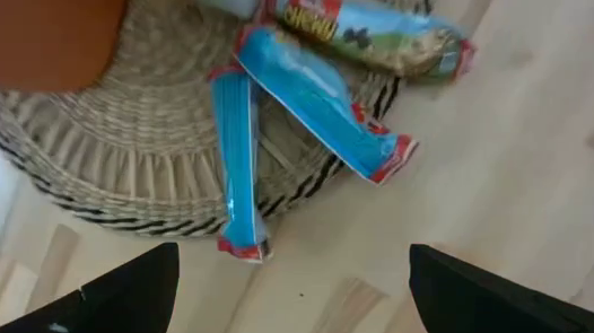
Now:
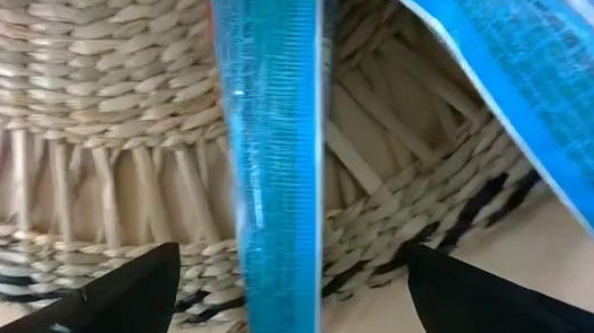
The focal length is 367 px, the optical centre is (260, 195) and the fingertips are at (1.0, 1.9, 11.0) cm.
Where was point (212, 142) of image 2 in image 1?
[216, 149]
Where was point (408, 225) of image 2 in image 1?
[300, 177]
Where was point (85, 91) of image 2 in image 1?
[161, 131]
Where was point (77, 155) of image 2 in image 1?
[157, 159]
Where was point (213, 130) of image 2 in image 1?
[215, 144]
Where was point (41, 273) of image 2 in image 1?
[141, 215]
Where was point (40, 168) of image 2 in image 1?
[141, 167]
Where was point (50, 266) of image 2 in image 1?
[145, 212]
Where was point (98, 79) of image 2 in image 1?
[167, 125]
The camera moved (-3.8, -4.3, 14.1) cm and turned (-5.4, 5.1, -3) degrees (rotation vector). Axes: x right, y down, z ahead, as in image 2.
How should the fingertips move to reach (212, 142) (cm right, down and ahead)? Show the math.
Same point in image 1: (216, 149)
Lens distortion: small
Corrected for the turn = (216, 149) rotated by (5.4, -5.1, 3) degrees = (185, 109)
Disparity in y = 109 - 142 = -33 px
Pixels from centre = 109 - 195 = -86 px
Depth = (focal length * move down - pixels from centre * move ahead) / disparity = (367 * (-4.3) - (-86) * 14.1) / (-33) = (-1578.1 - (-1212.6)) / (-33) = -365.5 / (-33) = 11.1 cm
Right of the camera = (x - centre x) * depth / focal length = (212 - 260) * 11.1 / 367 = -1.5 cm
Down from the camera = (y - centre y) * depth / focal length = (142 - 195) * 11.1 / 367 = -1.6 cm
Offset = (right, down, depth) - fingertips = (-1.5, -1.6, 11.1) - (1.0, 1.9, 11.0) = (-2.5, -3.5, 0.1) cm
Between the fingers? no
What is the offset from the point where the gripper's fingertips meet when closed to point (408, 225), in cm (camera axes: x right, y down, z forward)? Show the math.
Same point in image 1: (300, 177)
Lens distortion: small
Corrected for the turn = (300, 177) rotated by (5.4, -5.1, 3) degrees = (269, 144)
Disparity in x = 269 - 408 = -139 px
Pixels from centre = 269 - 260 = 9 px
Depth = (focal length * move right - pixels from centre * move ahead) / disparity = (367 * (-3.8) - 9 * 14.1) / (-139) = (-1394.6 - 126.9) / (-139) = -1521.5 / (-139) = 10.9 cm
Right of the camera = (x - centre x) * depth / focal length = (408 - 260) * 10.9 / 367 = 4.4 cm
Down from the camera = (y - centre y) * depth / focal length = (225 - 195) * 10.9 / 367 = 0.9 cm
Offset = (right, down, depth) - fingertips = (4.4, 0.9, 10.9) - (1.0, 1.9, 11.0) = (3.4, -1.0, -0.1) cm
Between the fingers? maybe
